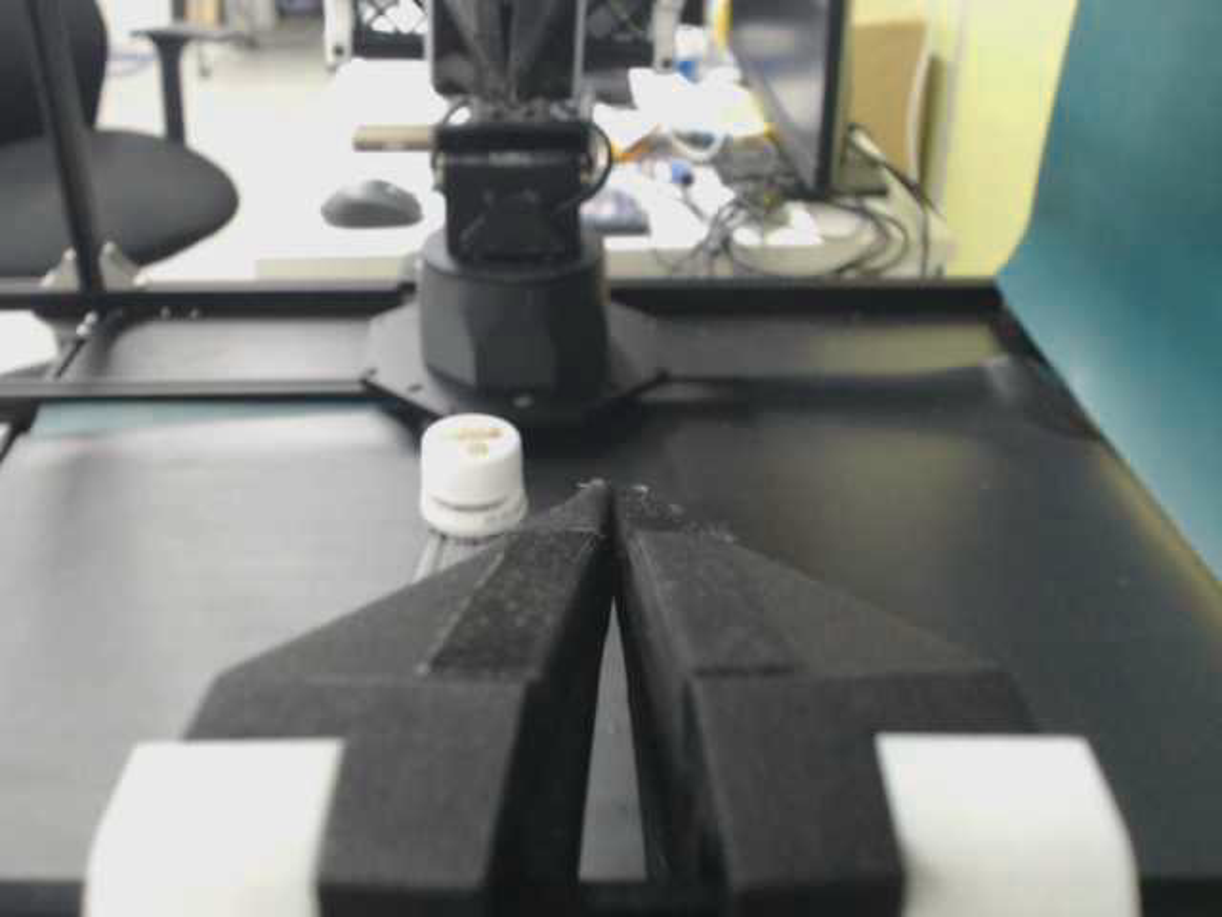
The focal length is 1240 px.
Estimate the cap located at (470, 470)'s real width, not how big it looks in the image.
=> 1.3 inches
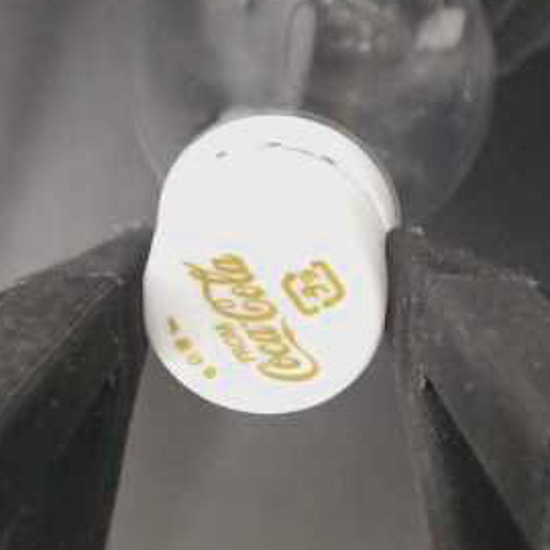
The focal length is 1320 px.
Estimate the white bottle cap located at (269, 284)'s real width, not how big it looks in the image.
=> 1.1 inches
